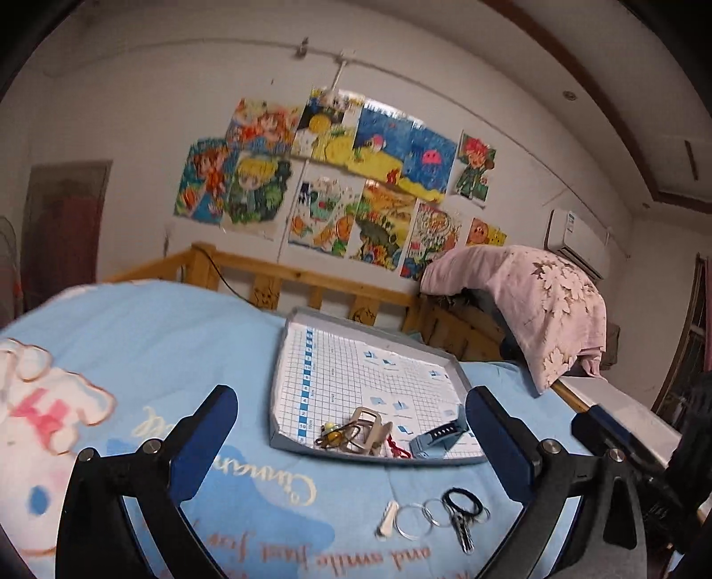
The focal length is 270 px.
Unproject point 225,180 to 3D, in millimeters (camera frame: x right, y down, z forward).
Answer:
(-545, -563, 1003)

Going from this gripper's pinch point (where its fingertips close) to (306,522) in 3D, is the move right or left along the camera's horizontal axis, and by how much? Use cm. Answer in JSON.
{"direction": "left", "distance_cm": 4.2}

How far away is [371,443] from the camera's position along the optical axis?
0.296 m

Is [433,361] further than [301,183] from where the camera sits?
No

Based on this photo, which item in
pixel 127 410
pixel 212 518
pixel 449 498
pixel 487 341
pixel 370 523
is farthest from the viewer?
pixel 487 341

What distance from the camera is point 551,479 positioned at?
0.048 meters

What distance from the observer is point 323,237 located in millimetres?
1171

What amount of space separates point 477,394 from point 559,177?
2040mm

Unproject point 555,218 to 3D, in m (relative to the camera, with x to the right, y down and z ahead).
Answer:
(1.305, -0.593, 1.324)

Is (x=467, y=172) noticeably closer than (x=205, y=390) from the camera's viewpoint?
No

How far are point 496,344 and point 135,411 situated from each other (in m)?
0.939

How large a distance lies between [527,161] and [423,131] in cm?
72.5

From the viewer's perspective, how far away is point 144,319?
0.301 meters

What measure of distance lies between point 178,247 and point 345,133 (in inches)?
35.67

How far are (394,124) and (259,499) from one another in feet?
4.511

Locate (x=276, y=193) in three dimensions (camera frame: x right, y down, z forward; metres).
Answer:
(-0.324, -0.499, 1.069)

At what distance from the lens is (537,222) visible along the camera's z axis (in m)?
1.361

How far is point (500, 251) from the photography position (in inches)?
31.20

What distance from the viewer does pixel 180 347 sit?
0.968 ft

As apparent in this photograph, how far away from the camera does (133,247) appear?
3.243 ft

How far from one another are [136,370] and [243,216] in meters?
0.992

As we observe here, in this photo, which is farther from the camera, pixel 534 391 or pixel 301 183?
pixel 301 183

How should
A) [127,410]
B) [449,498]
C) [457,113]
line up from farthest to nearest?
[457,113], [449,498], [127,410]

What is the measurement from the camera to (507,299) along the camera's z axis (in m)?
0.716

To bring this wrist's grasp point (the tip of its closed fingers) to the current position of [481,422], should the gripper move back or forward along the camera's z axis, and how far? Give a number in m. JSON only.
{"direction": "back", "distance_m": 0.039}

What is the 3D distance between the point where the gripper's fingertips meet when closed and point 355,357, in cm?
33.1

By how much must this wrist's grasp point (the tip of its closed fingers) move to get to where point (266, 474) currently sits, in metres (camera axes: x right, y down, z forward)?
(-0.086, 0.131, 0.102)
